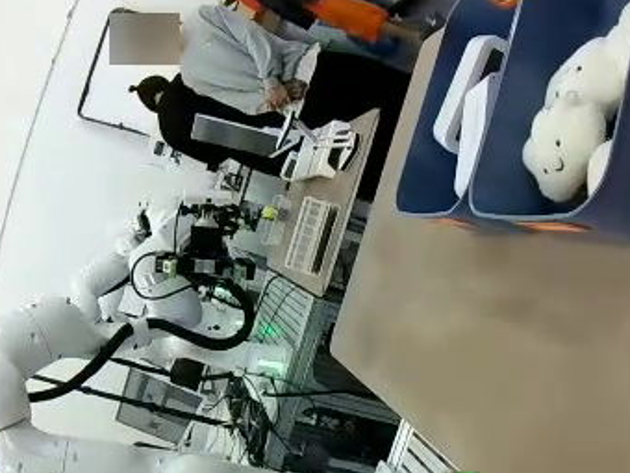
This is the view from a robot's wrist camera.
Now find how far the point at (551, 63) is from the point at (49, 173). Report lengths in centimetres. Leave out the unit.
421
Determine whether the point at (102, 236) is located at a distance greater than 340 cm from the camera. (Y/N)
Y
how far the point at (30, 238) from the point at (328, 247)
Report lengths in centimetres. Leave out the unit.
287
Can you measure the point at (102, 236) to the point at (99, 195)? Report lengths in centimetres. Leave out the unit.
28
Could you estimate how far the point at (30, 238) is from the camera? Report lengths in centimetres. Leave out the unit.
429
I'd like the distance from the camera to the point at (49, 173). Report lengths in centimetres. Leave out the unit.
429
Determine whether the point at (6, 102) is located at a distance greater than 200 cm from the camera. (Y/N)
Y
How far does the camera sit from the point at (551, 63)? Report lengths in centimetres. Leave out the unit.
60
